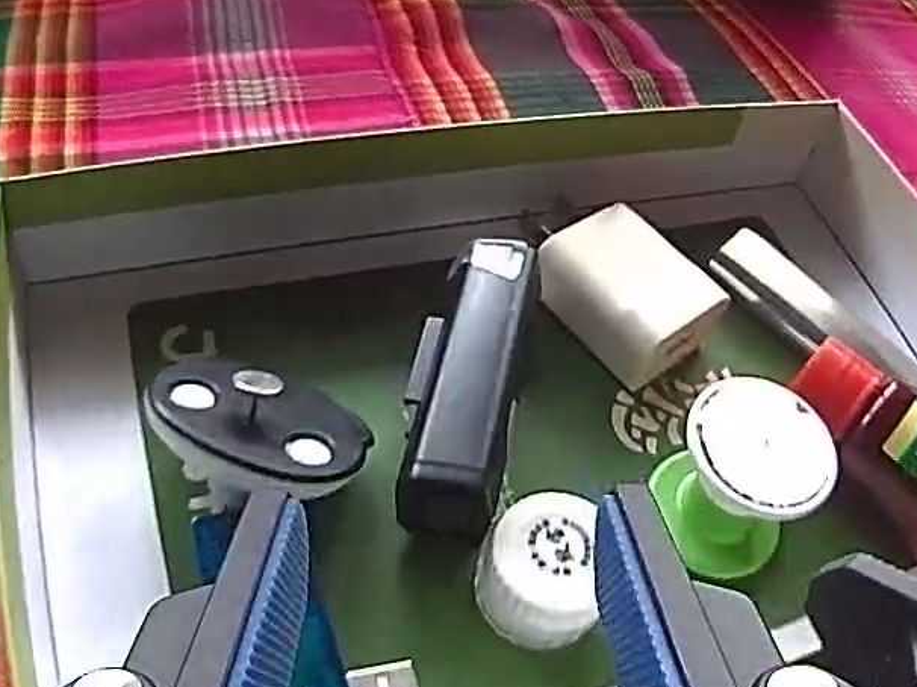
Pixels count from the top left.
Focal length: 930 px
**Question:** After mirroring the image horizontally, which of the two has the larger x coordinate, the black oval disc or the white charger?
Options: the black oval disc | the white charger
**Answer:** the black oval disc

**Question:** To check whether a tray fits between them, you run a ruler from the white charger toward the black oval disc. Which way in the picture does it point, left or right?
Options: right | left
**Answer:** left

